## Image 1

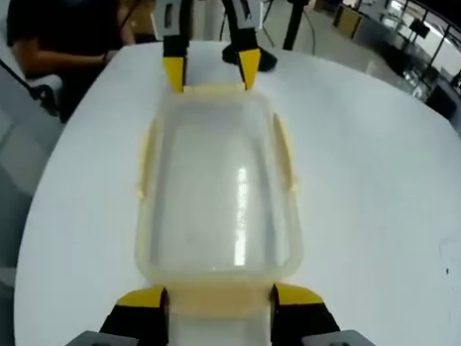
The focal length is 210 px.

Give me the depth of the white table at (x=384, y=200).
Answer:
22.2 centimetres
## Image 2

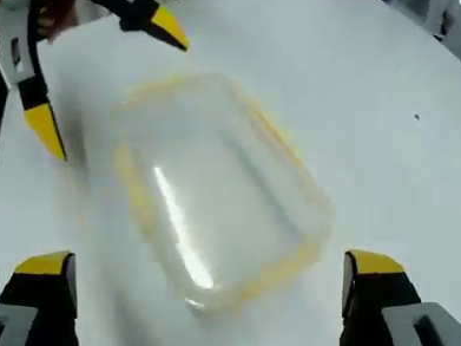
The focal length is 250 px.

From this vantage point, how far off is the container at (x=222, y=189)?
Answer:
23.5 centimetres
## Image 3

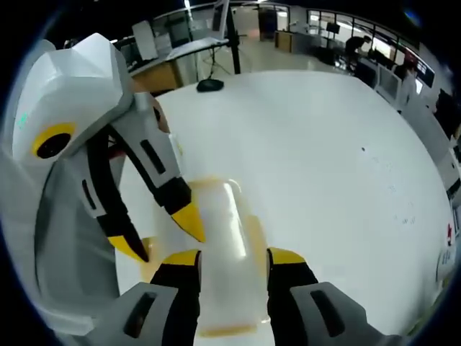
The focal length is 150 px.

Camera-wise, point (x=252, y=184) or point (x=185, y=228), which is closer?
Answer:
point (x=185, y=228)
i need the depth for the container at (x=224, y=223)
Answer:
22.6 centimetres
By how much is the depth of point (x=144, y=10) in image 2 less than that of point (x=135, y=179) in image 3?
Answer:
12.4 centimetres
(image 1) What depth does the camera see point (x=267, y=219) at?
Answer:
18.3 centimetres
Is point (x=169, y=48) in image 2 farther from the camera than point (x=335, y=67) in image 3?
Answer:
no
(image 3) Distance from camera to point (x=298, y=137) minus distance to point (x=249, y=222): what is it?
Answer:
8.2 centimetres
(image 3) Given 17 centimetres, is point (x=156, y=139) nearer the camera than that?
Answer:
yes
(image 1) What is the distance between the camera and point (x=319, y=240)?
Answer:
18.5 centimetres
